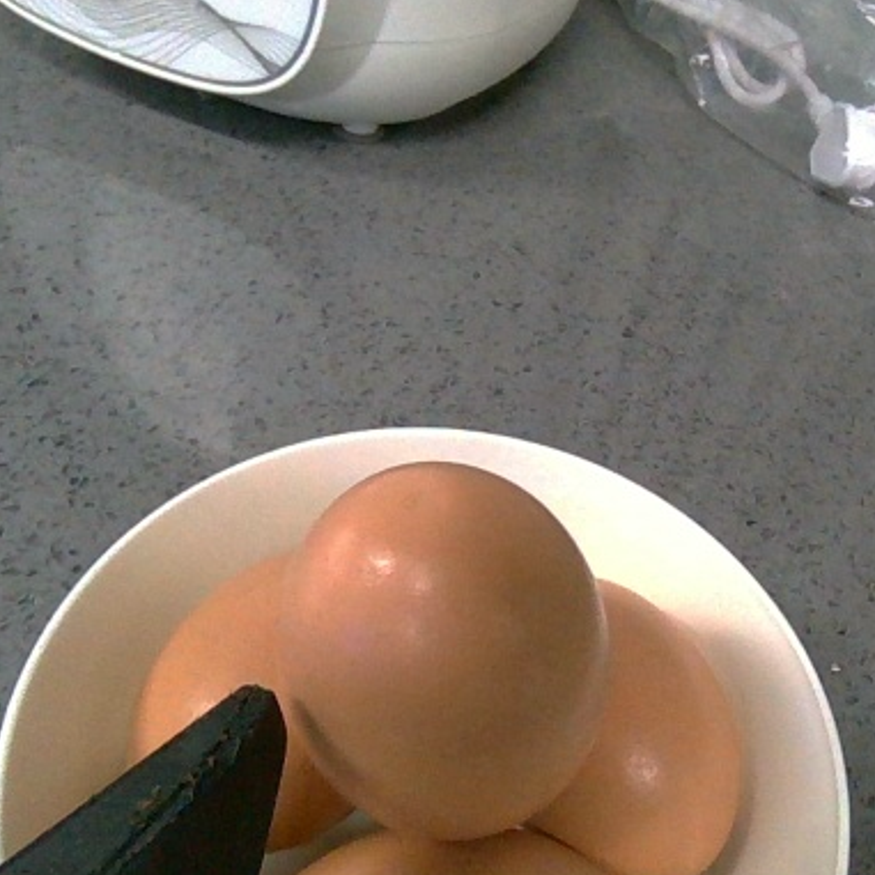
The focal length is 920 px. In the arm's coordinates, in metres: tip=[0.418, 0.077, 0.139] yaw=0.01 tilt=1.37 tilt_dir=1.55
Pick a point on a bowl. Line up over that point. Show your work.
Bowl: pixel (800, 708)
Going straight down, the gripper lands at: (579, 873)
Offset right in the image ≈ 0.034 m
Offset up in the image ≈ 0.028 m
Image right, in the arm's axes = (cos(yaw), sin(yaw)) = (cos(0.01), sin(0.01)) = (1.000, 0.010)
Image up, in the arm's axes = (-sin(yaw), cos(yaw)) = (-0.010, 1.000)
Move = offset right × image right + offset up × image up = 0.034 × (1.000, 0.010) + 0.028 × (-0.010, 1.000) = (0.034, 0.028) m
Target = tip + move = (0.418, 0.077) + (0.034, 0.028) = (0.452, 0.105) m
Length of the move = √(0.034² + 0.028²) = 0.044 m
Already lined up (within 0.02 m)? 0.044 ≥ 0.02, so no
